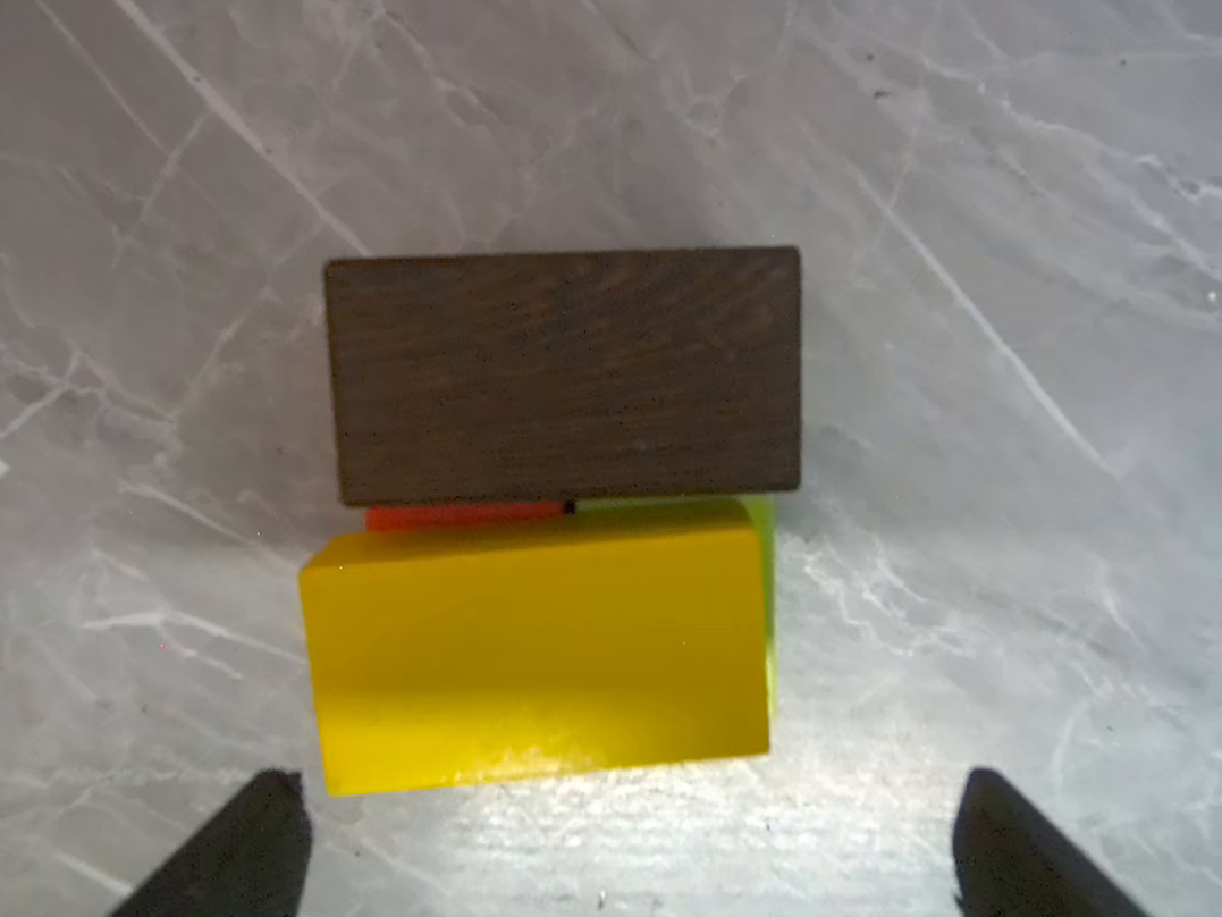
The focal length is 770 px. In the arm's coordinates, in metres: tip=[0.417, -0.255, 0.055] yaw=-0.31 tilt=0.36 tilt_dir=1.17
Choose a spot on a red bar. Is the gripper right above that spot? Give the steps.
Red bar: pixel (524, 513)
Spot straight below the gripper: (620, 774)
Error right in the image ~ -0.013 m
Error up in the image ~ 0.031 m
Image right, in the arm's axes = (cos(yaw), sin(yaw)) = (cos(-0.31), sin(-0.31)) = (0.952, -0.305)
Image up, in the arm's axes = (-sin(yaw), cos(yaw)) = (0.305, 0.952)
Move = error right * image right + error up * image up = -0.013 * (0.952, -0.305) + 0.031 * (0.305, 0.952) = (-0.003, 0.033) m
Target = tip + move = (0.417, -0.255) + (-0.003, 0.033) = (0.414, -0.222) m
Distance to move = sqrt((-0.003)**2 + 0.033**2) = 0.033 m
Lined up (within 0.02 m)? 0.033 >= 0.02, so no
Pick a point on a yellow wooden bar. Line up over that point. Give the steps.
Yellow wooden bar: pixel (539, 645)
Spot straight below the gripper: (620, 774)
Error right in the image ~ -0.010 m
Error up in the image ~ 0.018 m
Image right, in the arm's axes = (cos(yaw), sin(yaw)) = (cos(-0.31), sin(-0.31)) = (0.952, -0.305)
Image up, in the arm's axes = (-sin(yaw), cos(yaw)) = (0.305, 0.952)
Move = error right * image right + error up * image up = -0.010 * (0.952, -0.305) + 0.018 * (0.305, 0.952) = (-0.004, 0.020) m
Target = tip + move = (0.417, -0.255) + (-0.004, 0.020) = (0.413, -0.235) m
Distance to move = sqrt((-0.004)**2 + 0.020**2) = 0.02040 m
Lined up before the move (within 0.02 m)? 0.02040 >= 0.02, so no
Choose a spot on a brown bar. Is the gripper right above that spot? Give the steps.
Brown bar: pixel (570, 376)
Spot straight below the gripper: (620, 774)
Error right in the image ~ -0.006 m
Error up in the image ~ 0.051 m
Image right, in the arm's axes = (cos(yaw), sin(yaw)) = (cos(-0.31), sin(-0.31)) = (0.952, -0.305)
Image up, in the arm's axes = (-sin(yaw), cos(yaw)) = (0.305, 0.952)
Move = error right * image right + error up * image up = -0.006 * (0.952, -0.305) + 0.051 * (0.305, 0.952) = (0.010, 0.050) m
Target = tip + move = (0.417, -0.255) + (0.010, 0.050) = (0.427, -0.205) m
Distance to move = sqrt(0.010**2 + 0.050**2) = 0.051 m
Lined up (within 0.02 m)? 0.051 >= 0.02, so no
